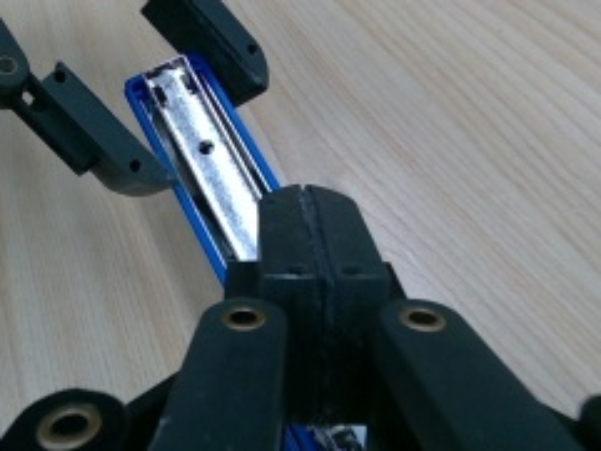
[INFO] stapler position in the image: (210, 165)
